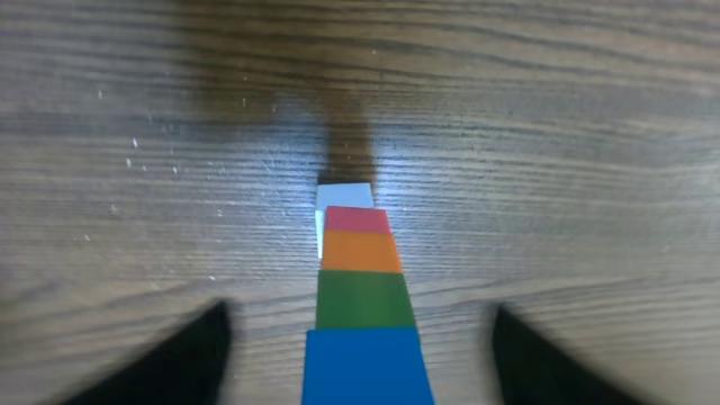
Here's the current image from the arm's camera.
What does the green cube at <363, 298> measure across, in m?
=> About 0.023 m.
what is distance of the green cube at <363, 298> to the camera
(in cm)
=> About 9.2 cm.
